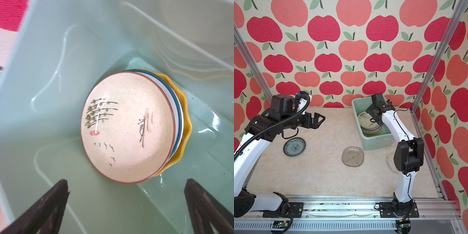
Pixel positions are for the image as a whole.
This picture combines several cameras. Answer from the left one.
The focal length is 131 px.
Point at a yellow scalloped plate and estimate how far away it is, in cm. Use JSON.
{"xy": [187, 125], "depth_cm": 21.9}
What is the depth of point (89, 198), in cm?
19.2
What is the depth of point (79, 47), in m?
0.192
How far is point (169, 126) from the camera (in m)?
0.201
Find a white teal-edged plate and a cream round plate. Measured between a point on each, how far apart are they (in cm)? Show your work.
White teal-edged plate: at (179, 113), depth ≈ 20.6 cm
Cream round plate: at (127, 129), depth ≈ 24.3 cm
Difference across the image ≈ 8.6 cm
Depth difference = 24.3 - 20.6 = 3.7 cm
Total distance = √(difference across the image² + depth difference²) = √(8.6² + 3.7²) = 9.4 cm
